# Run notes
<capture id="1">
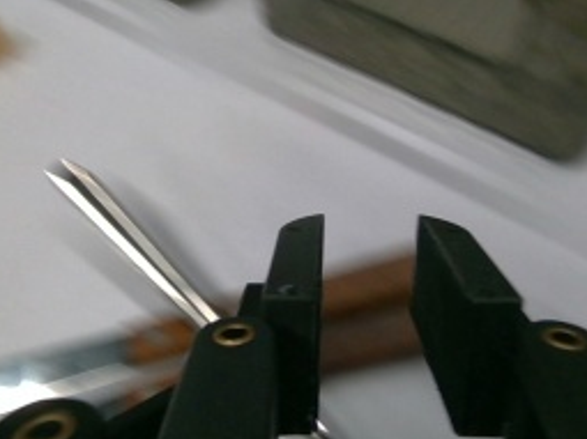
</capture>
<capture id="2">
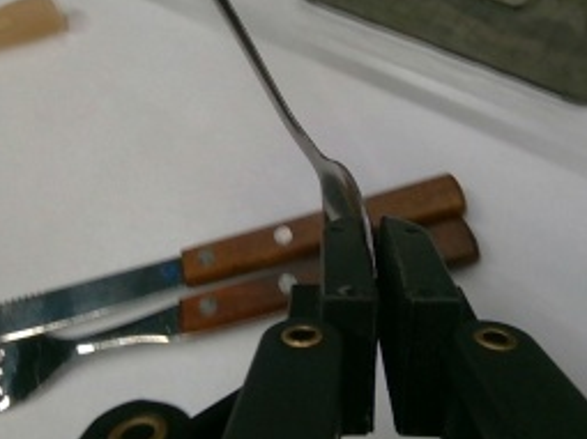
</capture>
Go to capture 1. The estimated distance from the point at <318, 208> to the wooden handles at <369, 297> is 4.3 centimetres.
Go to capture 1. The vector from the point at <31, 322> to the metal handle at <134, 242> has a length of 4.2 centimetres.
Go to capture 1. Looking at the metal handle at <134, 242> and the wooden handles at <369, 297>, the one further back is the metal handle.
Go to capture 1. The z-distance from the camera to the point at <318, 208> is 18.0 centimetres.
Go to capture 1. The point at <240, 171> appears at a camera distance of 19.3 centimetres.
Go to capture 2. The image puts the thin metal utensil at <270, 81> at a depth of 21.9 centimetres.
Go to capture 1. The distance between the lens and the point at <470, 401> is 7.3 centimetres.
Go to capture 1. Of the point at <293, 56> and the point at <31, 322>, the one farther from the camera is the point at <293, 56>.
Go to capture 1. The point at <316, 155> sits 19.2 centimetres from the camera.
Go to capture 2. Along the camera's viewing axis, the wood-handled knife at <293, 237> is 16.8 centimetres out.
